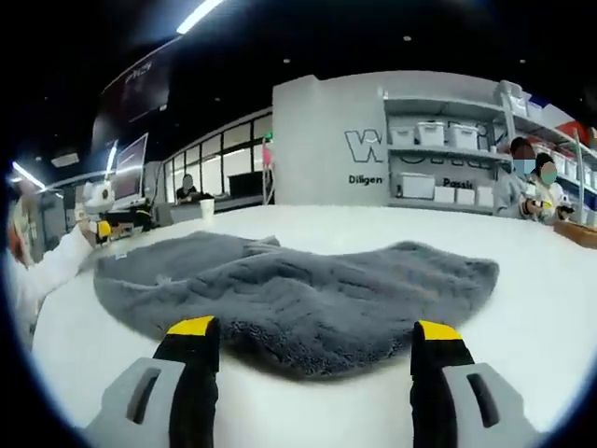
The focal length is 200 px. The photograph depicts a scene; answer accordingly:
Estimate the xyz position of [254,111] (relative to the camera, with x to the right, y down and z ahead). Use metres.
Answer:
(-1.179, -2.616, 3.517)

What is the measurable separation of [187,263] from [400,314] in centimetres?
30.3

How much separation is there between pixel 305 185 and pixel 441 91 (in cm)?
249.4

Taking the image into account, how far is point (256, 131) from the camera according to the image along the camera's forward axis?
371.0 centimetres

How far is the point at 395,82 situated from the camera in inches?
76.36

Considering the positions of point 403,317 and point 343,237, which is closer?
point 403,317

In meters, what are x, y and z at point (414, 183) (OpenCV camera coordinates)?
(1.147, -0.550, 1.887)

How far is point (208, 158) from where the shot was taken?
4.526 meters

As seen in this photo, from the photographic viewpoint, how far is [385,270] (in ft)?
0.734

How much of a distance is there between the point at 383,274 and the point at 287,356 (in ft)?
0.485

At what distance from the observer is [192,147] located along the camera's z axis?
15.668ft

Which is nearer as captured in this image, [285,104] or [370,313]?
[370,313]

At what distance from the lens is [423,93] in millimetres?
1820

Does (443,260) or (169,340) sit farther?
(443,260)

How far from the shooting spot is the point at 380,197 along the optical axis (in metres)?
2.469

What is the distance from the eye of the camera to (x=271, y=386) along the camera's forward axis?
0.089m

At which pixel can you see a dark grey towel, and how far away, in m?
(289, 299), 0.147 m

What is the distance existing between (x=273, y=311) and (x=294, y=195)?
2.875 m
